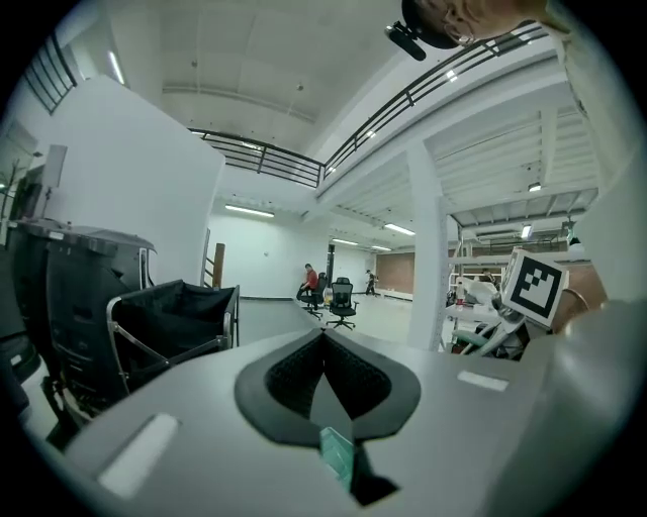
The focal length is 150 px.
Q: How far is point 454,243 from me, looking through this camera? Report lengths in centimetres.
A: 393cm.
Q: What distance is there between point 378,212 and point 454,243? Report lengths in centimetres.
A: 276cm.
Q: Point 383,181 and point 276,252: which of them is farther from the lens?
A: Point 276,252.
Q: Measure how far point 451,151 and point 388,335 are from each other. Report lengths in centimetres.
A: 324cm.
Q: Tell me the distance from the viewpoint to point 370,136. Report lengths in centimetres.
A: 231cm.
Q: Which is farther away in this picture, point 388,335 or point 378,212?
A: Point 378,212.
